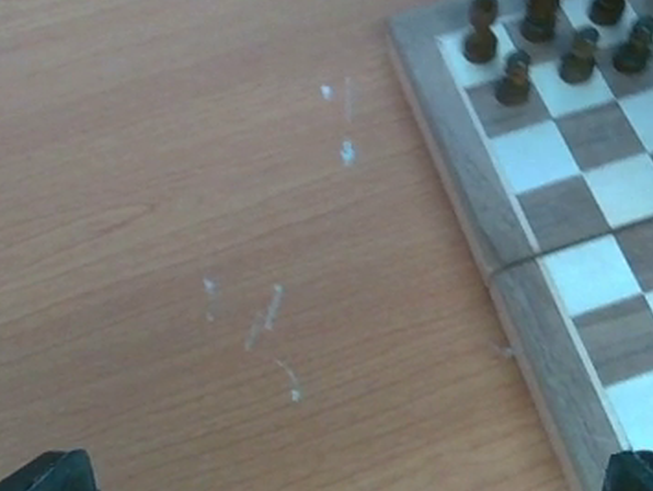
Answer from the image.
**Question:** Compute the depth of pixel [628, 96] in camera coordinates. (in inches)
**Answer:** about 12.5 inches

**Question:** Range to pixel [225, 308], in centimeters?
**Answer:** about 32.8 centimeters

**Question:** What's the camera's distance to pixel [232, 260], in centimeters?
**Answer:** about 33.7 centimeters

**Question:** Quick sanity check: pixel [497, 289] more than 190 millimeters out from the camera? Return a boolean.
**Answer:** true

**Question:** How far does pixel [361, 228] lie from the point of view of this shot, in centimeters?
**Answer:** about 33.6 centimeters

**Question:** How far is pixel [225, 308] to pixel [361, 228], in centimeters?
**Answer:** about 7.2 centimeters

